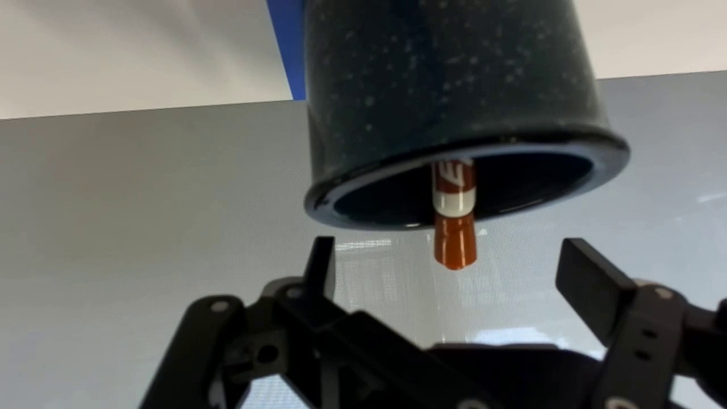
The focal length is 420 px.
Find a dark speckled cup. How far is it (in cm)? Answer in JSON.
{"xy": [454, 74], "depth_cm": 9.9}
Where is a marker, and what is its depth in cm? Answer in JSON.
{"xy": [454, 238], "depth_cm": 16.4}
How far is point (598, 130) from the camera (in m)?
0.10
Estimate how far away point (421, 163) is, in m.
0.10
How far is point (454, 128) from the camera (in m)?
0.09
